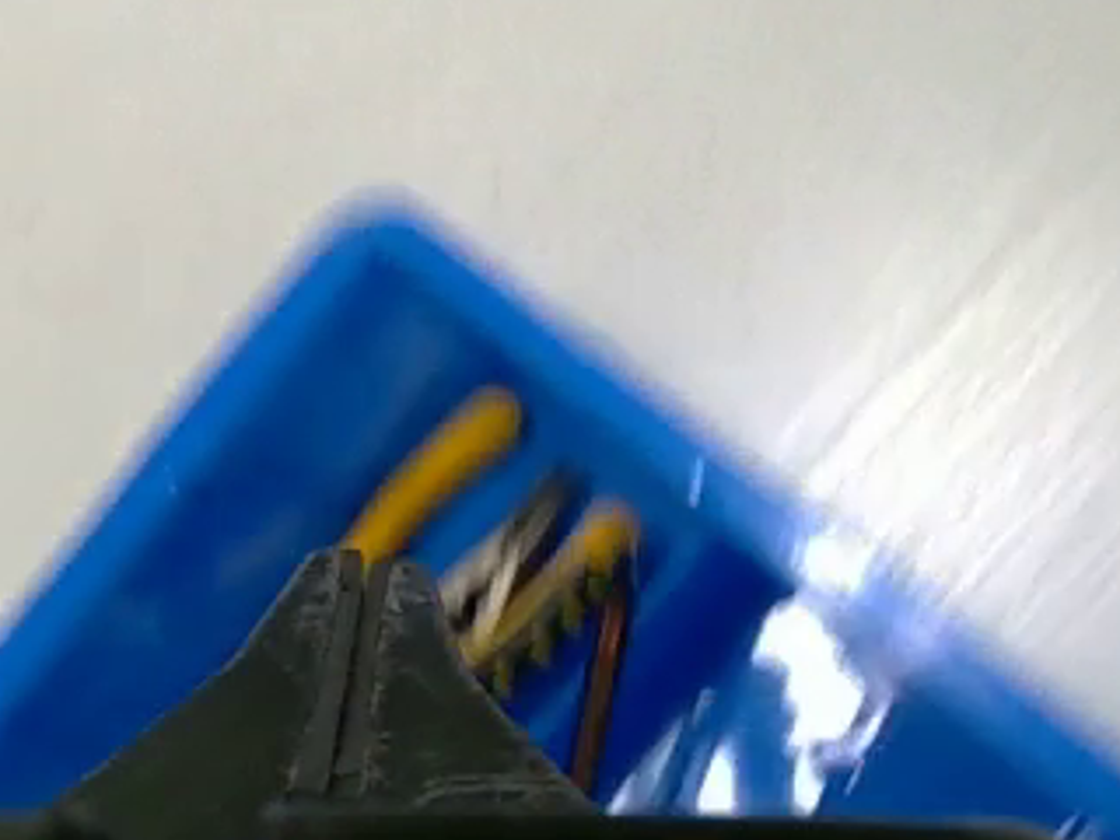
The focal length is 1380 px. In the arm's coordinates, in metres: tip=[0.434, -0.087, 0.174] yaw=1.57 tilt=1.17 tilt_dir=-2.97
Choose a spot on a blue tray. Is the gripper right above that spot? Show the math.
Blue tray: pixel (799, 684)
Where the gripper would land: (696, 694)
Offset right in the picture ≈ 0.022 m
Offset up in the picture ≈ 0.002 m
Picture right, in the arm's axes = (cos(yaw), sin(yaw)) = (cos(1.57), sin(1.57)) = (0.001, 1.000)
Picture up, in the arm's axes = (-sin(yaw), cos(yaw)) = (-1.000, 0.001)
Move = offset right * picture right + offset up * picture up = 0.022 * (0.001, 1.000) + 0.002 * (-1.000, 0.001) = (-0.002, 0.022) m
Target = tip + move = (0.434, -0.087) + (-0.002, 0.022) = (0.432, -0.065) m
Length of the move = sqrt((-0.002)^2 + 0.022^2) = 0.022 m
Lined up (within 0.02 m)? 0.022 >= 0.02, so no
